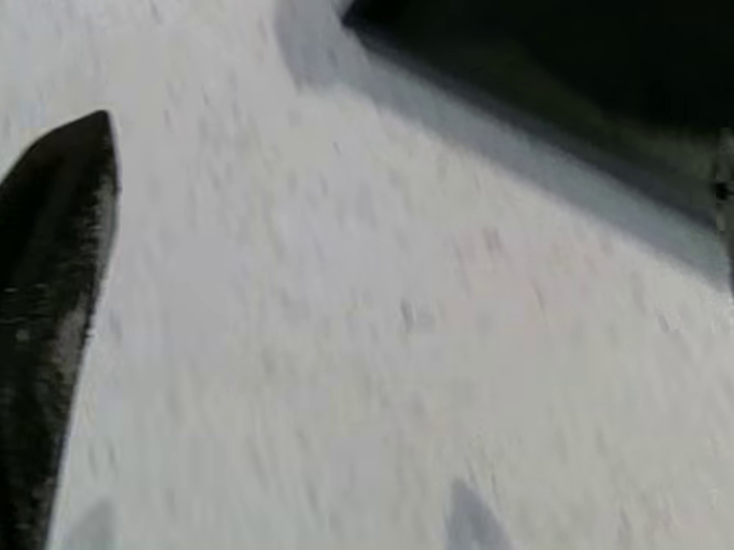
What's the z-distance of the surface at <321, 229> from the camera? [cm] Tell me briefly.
The camera is separated from the surface at <321, 229> by 25.9 centimeters.

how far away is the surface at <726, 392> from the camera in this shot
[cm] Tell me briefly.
The distance from the camera to the surface at <726, 392> is 23.6 centimeters.

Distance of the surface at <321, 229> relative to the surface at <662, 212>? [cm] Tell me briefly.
From the surface at <662, 212> to the surface at <321, 229> it is 8.1 centimeters.

